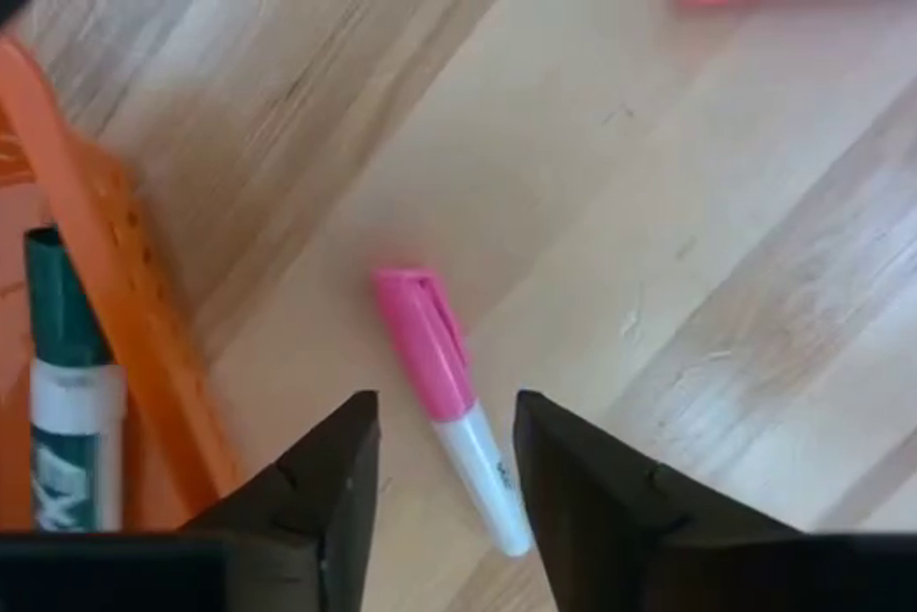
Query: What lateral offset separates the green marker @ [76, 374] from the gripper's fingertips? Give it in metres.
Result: left 0.071 metres
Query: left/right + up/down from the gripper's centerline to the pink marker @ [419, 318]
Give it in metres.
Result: left 0.006 metres; up 0.014 metres
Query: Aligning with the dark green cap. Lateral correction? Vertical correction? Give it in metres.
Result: left 0.071 metres; up 0.017 metres
